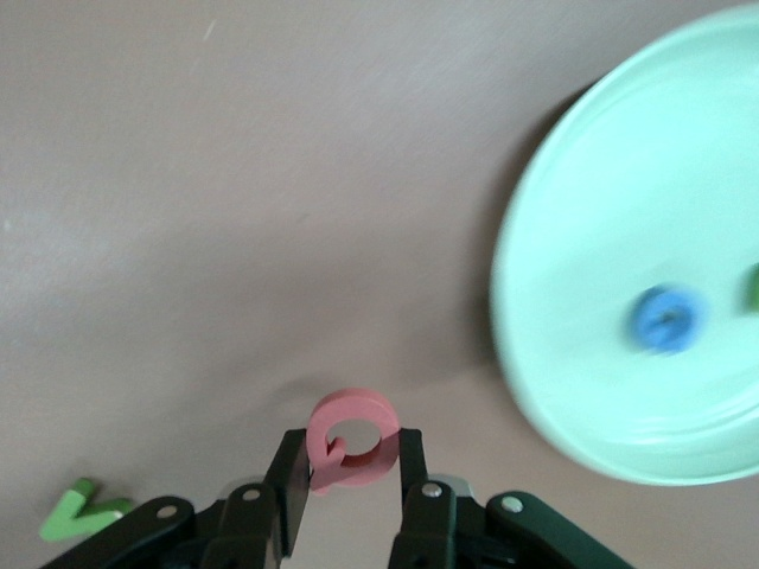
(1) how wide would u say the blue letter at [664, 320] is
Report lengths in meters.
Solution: Around 0.033 meters.
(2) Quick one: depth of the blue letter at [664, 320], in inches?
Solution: Around 8.3 inches.
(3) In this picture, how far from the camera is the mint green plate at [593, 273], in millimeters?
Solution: Around 208 millimeters.
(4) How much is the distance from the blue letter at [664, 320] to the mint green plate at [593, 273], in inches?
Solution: Around 1.6 inches.
